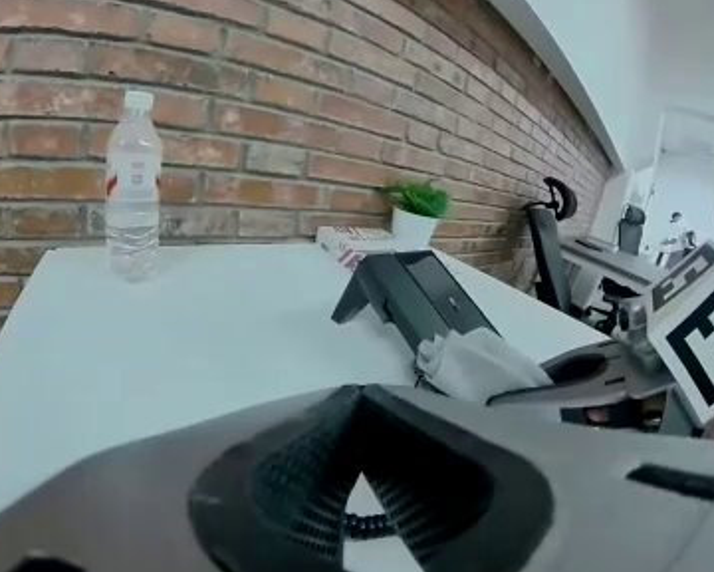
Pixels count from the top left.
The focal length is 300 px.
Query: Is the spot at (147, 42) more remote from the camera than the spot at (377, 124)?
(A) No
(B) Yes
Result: A
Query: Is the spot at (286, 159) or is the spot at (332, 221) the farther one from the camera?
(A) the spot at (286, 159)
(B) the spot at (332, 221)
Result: B
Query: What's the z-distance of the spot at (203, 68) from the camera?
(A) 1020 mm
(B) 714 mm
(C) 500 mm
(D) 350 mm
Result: D
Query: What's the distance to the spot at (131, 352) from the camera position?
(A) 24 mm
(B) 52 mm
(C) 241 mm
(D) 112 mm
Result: C
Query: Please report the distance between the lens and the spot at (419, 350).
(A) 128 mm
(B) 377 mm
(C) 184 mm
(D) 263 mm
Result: D
